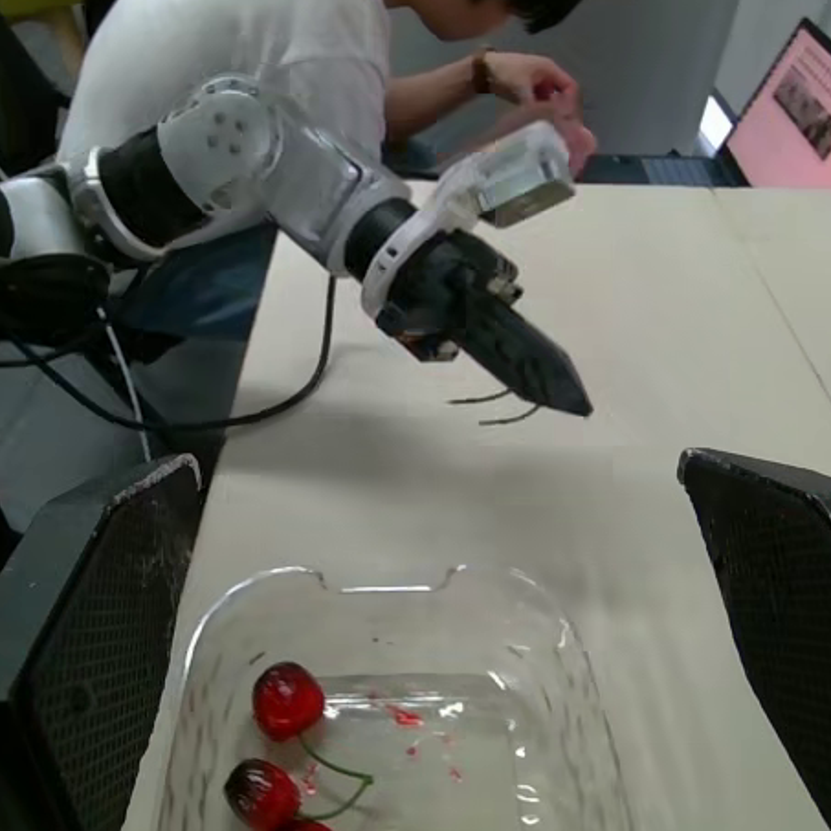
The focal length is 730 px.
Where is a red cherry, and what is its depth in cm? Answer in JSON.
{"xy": [261, 793], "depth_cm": 26.6}
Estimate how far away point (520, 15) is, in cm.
82.9
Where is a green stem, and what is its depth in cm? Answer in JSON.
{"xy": [367, 778], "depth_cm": 30.2}
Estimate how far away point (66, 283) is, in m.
0.365
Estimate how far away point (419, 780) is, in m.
0.302
